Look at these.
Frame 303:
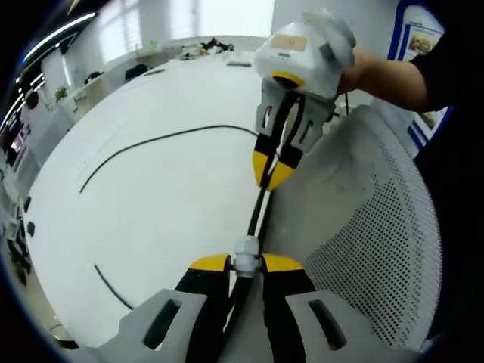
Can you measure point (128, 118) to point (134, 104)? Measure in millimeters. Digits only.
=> 128
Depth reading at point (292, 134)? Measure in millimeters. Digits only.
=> 161
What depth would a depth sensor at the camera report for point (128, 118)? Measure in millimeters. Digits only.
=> 469
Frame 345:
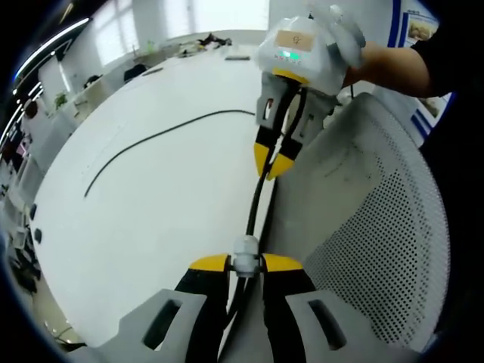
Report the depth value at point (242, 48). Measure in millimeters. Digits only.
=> 1111
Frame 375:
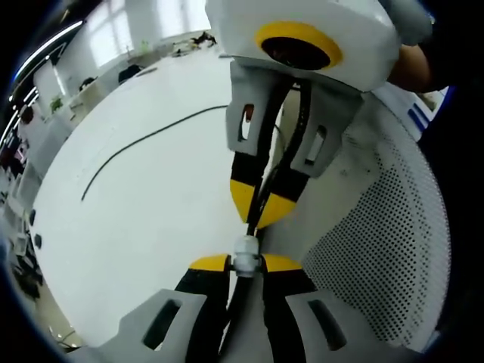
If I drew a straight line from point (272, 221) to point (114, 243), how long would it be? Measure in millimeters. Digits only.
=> 325
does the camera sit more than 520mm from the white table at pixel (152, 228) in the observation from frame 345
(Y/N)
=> N
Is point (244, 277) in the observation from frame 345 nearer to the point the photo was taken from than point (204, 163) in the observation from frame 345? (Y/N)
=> Y
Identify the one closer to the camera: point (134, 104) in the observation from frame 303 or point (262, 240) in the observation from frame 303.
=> point (262, 240) in the observation from frame 303
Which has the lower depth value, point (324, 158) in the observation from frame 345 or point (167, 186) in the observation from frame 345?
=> point (324, 158) in the observation from frame 345
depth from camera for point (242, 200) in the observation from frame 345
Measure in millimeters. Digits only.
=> 291
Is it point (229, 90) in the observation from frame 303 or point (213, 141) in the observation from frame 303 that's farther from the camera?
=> point (229, 90) in the observation from frame 303
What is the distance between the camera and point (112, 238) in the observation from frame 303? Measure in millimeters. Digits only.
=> 229
